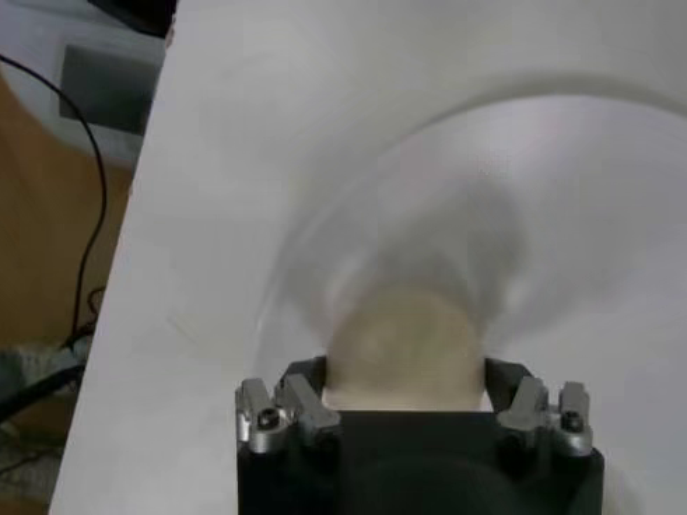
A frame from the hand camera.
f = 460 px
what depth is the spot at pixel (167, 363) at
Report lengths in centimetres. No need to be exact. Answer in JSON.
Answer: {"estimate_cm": 27}
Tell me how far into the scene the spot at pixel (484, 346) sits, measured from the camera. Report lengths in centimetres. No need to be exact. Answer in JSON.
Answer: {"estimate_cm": 24}
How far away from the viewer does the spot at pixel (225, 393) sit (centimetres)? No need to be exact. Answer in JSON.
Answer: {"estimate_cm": 27}
